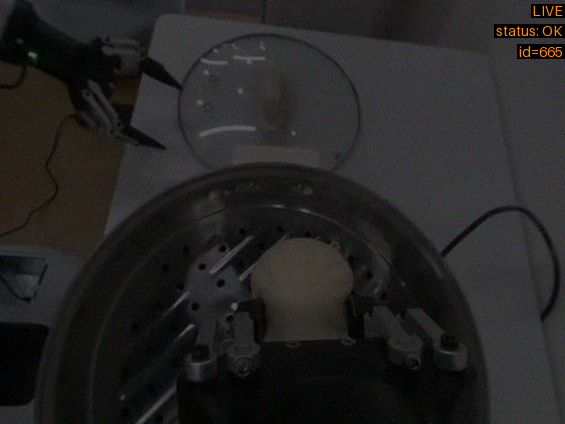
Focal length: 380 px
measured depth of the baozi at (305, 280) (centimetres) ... 21.8
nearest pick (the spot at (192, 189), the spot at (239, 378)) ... spot at (239, 378)
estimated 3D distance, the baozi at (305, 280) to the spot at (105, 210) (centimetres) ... 119.7
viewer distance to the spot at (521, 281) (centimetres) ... 50.1
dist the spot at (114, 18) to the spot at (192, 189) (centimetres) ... 125.5
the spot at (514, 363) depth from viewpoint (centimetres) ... 46.3
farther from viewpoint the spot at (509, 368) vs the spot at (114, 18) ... spot at (114, 18)
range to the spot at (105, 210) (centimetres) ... 125.3
